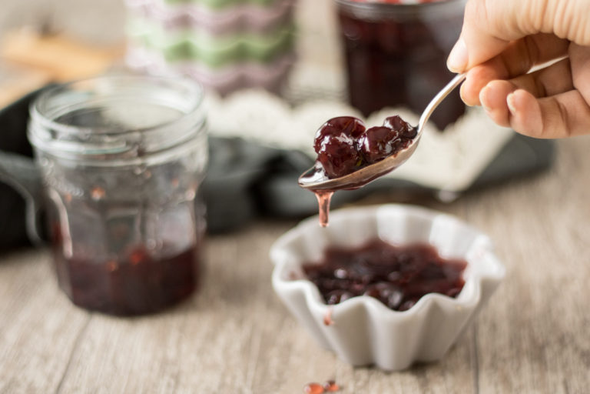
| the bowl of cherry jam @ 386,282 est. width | 8.8 cm |
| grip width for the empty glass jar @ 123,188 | 6.4 cm |
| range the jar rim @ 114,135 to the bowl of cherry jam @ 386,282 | 12.1 cm |
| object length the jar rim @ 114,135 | 7.2 cm |
